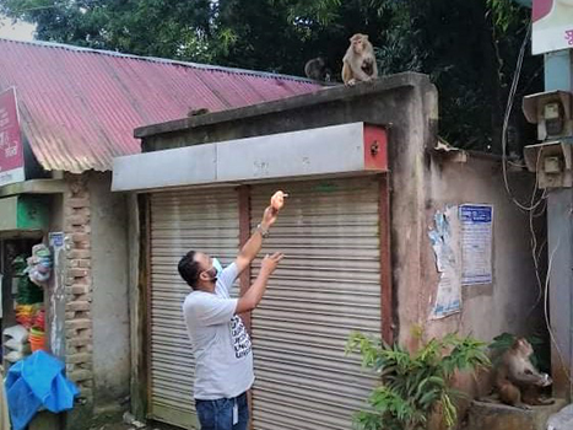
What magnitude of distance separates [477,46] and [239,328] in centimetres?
759

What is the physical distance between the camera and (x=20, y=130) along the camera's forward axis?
7320 millimetres

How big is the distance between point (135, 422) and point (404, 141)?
445 centimetres

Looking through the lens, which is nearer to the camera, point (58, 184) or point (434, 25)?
point (58, 184)

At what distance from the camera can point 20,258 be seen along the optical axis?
29.0 feet

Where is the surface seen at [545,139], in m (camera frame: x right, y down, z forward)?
(1.89, -0.55, 4.90)

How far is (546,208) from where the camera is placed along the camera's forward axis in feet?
17.3

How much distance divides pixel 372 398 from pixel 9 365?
19.5 feet

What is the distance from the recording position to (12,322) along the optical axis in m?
9.47

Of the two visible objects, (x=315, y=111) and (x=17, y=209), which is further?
(x=17, y=209)

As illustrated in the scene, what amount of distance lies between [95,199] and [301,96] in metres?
3.14

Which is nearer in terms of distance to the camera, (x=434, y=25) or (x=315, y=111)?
(x=315, y=111)

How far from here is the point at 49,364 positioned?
7.08 m

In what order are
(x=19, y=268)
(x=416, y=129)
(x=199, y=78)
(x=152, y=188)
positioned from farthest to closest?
(x=199, y=78)
(x=19, y=268)
(x=152, y=188)
(x=416, y=129)

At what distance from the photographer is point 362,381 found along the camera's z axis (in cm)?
510

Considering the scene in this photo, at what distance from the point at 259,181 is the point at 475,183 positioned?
1.77 meters

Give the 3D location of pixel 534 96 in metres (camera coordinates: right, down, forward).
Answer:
(1.77, -0.84, 4.80)

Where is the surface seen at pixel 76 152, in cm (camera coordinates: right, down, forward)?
(-229, -68, 746)

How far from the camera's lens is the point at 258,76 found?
11271mm

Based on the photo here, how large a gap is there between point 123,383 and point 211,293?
13.3 feet

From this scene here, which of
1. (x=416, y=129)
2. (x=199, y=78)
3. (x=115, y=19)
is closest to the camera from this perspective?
(x=416, y=129)

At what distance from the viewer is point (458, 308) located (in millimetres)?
5147

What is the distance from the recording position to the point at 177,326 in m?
6.97
